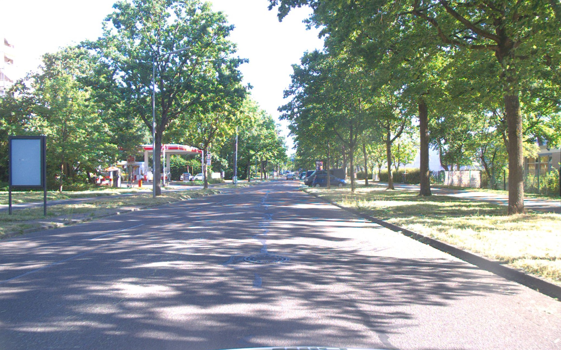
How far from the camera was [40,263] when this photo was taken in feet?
28.8

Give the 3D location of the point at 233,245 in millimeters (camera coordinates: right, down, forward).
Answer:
(-1079, 1480, 9957)

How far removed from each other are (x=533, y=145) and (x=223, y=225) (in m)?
33.4

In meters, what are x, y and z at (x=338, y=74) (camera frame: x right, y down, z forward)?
(2.89, -5.03, 25.42)

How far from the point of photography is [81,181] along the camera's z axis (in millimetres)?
52999

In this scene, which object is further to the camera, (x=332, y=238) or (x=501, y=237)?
(x=332, y=238)

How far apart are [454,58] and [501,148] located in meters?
25.4

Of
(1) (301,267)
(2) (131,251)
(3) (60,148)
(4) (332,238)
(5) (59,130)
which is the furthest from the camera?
(5) (59,130)

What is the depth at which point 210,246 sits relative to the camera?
32.4ft

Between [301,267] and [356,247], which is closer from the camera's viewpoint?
[301,267]

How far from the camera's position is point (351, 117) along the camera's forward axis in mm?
30727

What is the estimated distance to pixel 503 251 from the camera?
28.3 feet

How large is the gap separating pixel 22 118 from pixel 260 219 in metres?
37.4

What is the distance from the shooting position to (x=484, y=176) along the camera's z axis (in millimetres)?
38293

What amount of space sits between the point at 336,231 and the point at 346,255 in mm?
3840

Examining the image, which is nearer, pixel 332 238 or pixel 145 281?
pixel 145 281

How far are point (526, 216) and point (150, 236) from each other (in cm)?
1101

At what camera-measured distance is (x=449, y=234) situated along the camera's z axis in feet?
36.2

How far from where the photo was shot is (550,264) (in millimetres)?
7240

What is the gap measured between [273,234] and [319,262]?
11.5 feet

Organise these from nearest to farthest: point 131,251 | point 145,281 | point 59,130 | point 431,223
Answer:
point 145,281 < point 131,251 < point 431,223 < point 59,130

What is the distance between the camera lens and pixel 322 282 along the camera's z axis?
6766 millimetres

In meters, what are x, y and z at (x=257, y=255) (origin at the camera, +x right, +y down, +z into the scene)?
(-0.51, 1.48, 8.74)
